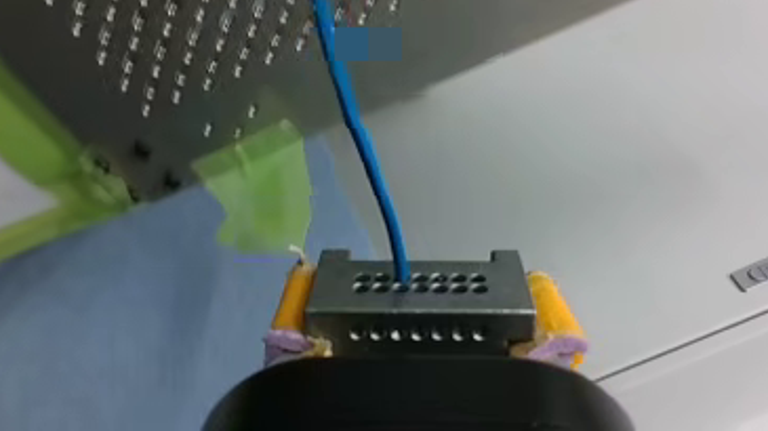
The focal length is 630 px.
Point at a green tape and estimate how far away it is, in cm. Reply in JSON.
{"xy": [253, 173], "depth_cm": 40.9}
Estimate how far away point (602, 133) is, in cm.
74.6
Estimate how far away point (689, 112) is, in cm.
73.6
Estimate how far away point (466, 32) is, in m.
0.38
